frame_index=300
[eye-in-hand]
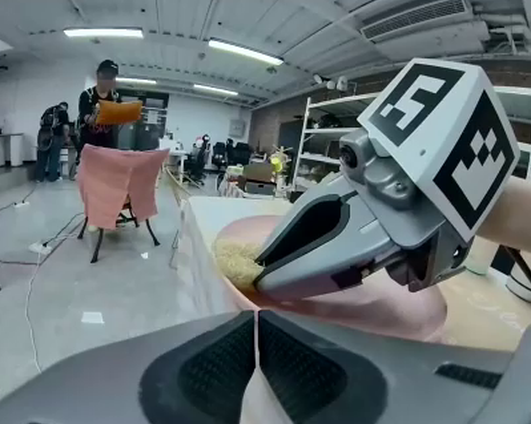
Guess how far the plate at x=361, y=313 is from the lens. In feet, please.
0.6
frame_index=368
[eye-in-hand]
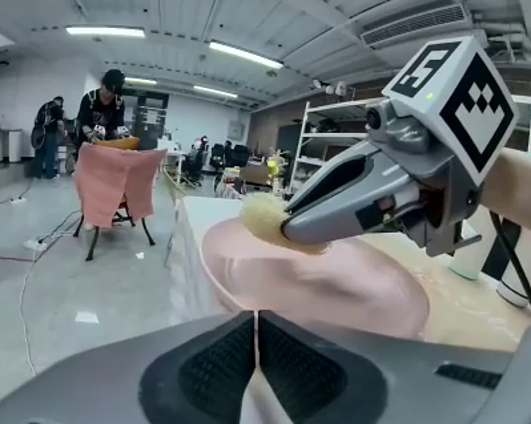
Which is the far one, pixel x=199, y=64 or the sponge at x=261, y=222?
pixel x=199, y=64
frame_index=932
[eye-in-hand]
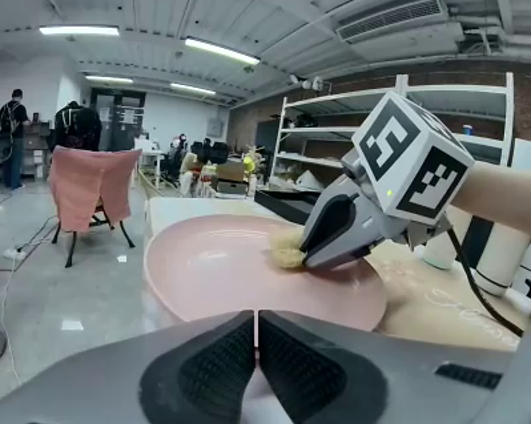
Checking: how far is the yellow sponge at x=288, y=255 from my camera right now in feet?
0.8
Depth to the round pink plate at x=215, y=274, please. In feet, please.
0.7
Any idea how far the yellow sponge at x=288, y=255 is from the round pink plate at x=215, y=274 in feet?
0.3
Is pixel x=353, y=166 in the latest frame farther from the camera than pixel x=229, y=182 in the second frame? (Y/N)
N
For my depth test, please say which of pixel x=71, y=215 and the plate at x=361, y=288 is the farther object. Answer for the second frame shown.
pixel x=71, y=215
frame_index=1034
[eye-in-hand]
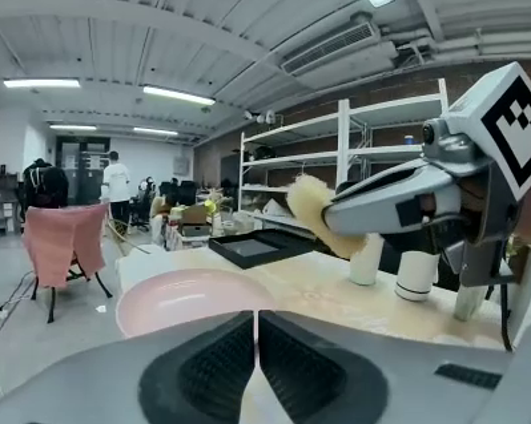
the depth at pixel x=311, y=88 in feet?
9.5
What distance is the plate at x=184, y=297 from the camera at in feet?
1.2
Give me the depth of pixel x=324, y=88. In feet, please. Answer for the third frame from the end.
9.3
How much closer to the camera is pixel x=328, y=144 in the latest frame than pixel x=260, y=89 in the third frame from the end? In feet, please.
7.5
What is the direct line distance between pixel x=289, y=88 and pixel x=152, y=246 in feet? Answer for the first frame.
16.0
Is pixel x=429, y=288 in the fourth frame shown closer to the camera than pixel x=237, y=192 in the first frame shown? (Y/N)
Y
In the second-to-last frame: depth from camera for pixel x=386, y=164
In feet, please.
0.5
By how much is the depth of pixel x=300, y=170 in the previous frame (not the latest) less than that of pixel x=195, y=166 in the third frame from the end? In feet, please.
4.3
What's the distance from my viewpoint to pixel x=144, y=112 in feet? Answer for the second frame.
15.3
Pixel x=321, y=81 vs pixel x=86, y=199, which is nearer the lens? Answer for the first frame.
pixel x=86, y=199
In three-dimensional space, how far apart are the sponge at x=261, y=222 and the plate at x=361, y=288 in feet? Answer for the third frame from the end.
0.5
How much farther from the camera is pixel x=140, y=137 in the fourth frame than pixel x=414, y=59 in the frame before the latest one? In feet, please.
10.2
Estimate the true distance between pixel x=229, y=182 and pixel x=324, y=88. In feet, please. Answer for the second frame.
8.0
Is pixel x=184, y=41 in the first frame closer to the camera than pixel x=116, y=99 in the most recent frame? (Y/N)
Y
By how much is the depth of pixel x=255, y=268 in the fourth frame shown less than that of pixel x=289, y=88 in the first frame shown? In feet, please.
13.5
